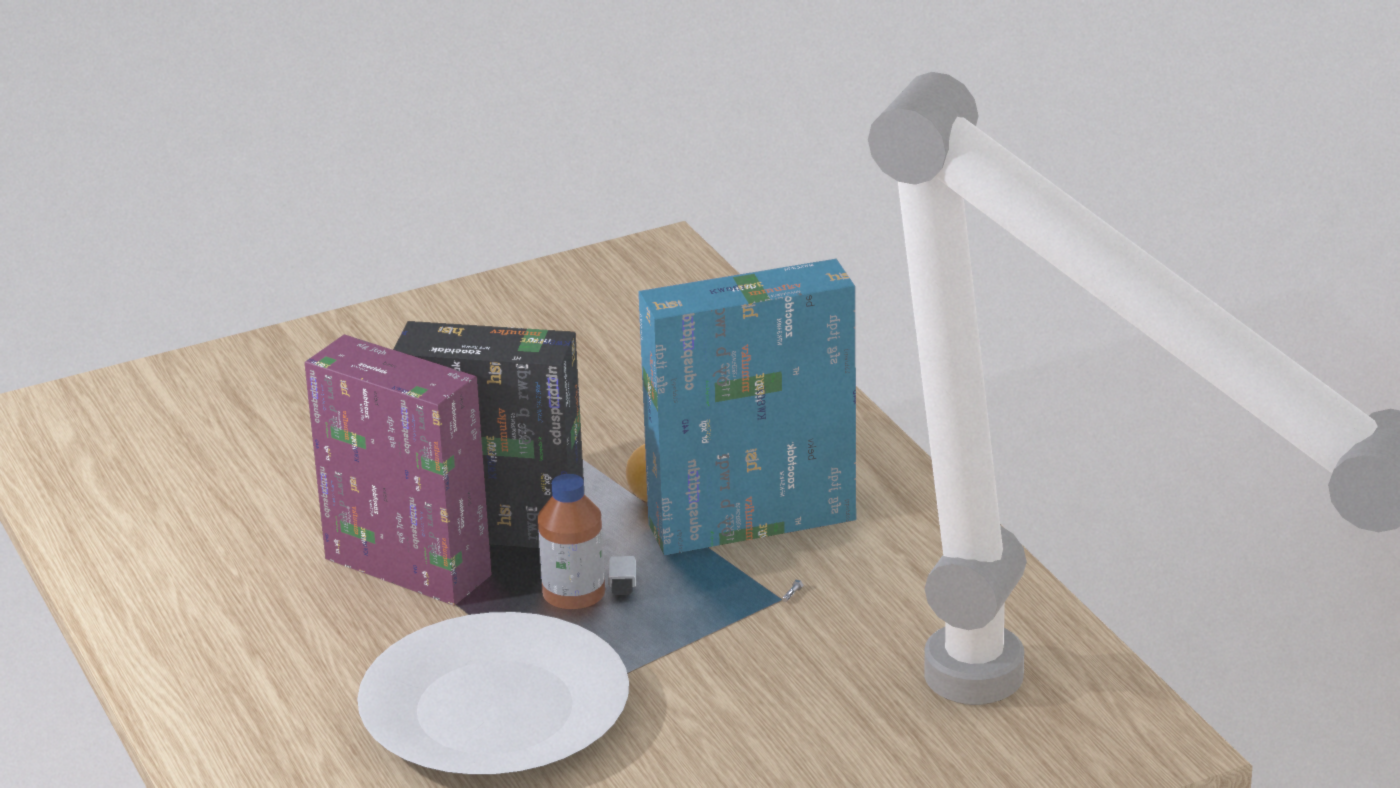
Teleop here, how wide is the box seen at 749,405 so I can set the jaws?
Answer: 0.21 m
Across, is the bottle bigger than 0.1 m?
Answer: no
What's the length of the vector from the box seen at 749,405 to the plate seen at 493,693?
Answer: 0.38 m
Quick question, how long is the bottle?
Answer: 0.13 m
What distance is there between the bottle seen at 571,546 and the plug seen at 622,574?
Answer: 0.08 m
